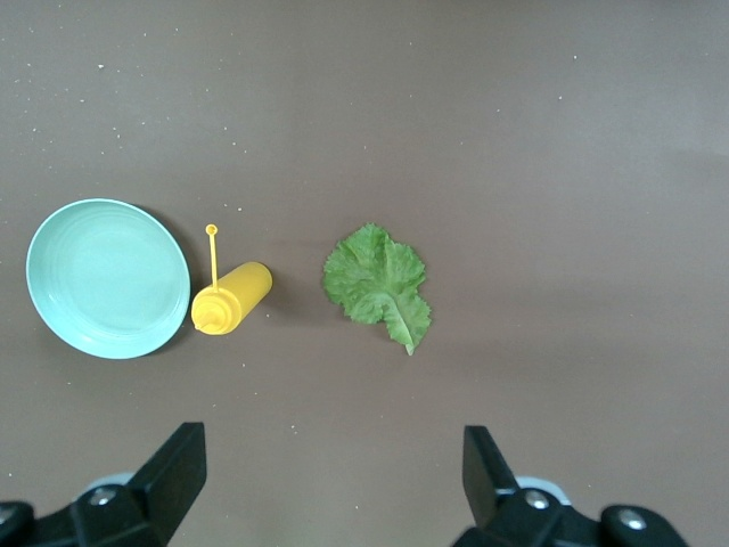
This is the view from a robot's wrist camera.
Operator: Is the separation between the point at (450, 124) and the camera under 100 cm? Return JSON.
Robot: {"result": true}
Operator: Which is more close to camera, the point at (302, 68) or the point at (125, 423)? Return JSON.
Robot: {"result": "point at (302, 68)"}
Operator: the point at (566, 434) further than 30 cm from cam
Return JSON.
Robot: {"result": true}
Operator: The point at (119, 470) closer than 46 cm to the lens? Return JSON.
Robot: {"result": false}
